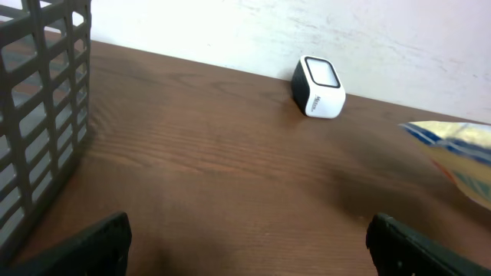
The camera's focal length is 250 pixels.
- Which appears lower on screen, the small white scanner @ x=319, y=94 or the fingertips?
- the fingertips
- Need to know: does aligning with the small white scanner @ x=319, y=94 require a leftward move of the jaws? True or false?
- false
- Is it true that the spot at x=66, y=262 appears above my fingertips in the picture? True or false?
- false
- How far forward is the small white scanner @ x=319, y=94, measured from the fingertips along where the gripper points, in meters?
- 0.40 m
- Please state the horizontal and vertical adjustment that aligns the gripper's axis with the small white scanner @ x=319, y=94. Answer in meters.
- right: 0.14 m and down: 0.06 m
